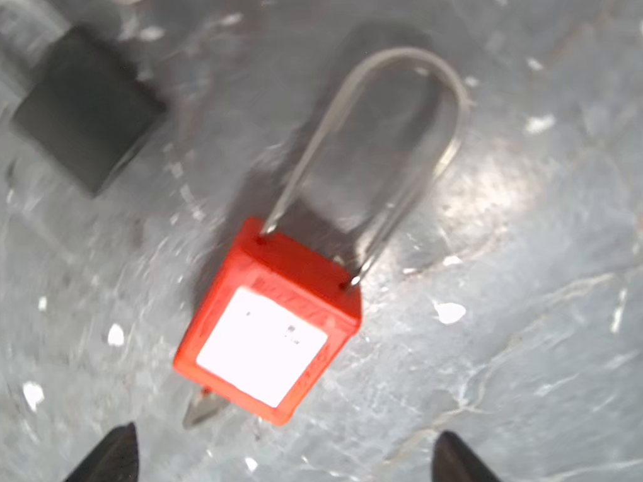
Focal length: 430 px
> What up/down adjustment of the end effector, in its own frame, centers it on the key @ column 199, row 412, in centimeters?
down: 5 cm
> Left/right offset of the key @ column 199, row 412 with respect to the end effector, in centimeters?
left: 3 cm
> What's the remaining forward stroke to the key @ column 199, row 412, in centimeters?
about 5 cm
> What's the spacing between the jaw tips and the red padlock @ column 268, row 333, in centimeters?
about 3 cm
